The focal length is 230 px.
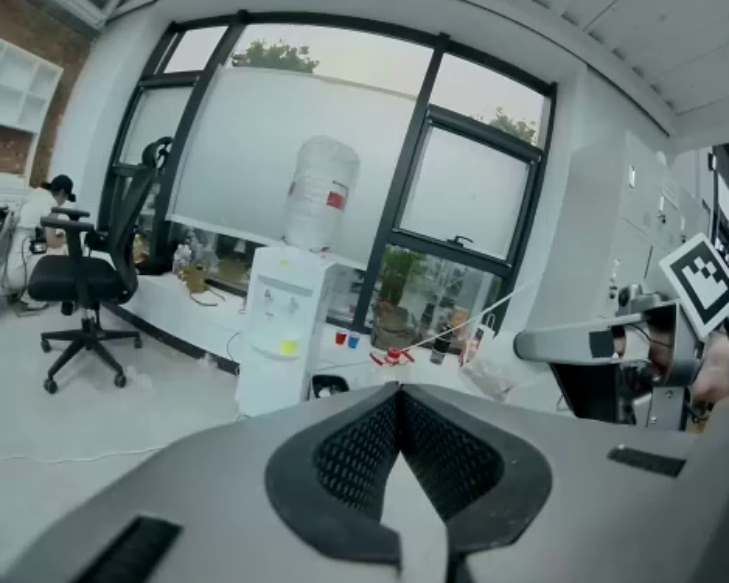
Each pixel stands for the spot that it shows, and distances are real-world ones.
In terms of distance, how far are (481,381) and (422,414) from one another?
6.26 inches

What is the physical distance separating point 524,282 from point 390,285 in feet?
2.888

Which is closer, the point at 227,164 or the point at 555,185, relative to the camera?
the point at 555,185

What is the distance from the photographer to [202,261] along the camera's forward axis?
165.8 cm

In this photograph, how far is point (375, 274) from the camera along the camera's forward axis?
145.7 cm

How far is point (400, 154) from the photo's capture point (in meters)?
1.307

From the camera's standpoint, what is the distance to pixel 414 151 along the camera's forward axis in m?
1.307

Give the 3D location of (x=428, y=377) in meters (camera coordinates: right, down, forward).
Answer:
(0.356, 0.497, 1.277)

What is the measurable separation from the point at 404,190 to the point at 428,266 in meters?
0.518

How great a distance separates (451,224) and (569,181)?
791 mm

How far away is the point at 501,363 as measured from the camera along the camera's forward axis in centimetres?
19.9

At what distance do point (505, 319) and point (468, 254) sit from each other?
516 millimetres

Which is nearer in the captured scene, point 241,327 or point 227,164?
point 241,327

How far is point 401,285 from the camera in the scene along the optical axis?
5.035 ft

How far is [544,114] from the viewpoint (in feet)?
3.850

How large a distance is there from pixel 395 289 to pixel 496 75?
1.826 m

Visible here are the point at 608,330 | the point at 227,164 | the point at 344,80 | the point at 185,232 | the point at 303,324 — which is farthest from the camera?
the point at 185,232

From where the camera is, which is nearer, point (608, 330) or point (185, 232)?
point (608, 330)

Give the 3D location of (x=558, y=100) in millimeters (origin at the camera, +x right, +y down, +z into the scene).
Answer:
(1407, -1431, 1060)

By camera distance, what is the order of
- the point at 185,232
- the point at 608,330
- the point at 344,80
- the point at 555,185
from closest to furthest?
the point at 608,330, the point at 555,185, the point at 344,80, the point at 185,232

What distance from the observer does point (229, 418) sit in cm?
104.6

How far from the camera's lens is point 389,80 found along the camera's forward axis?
1259mm

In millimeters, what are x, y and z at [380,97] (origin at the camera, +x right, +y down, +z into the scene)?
(69, -1311, 1291)
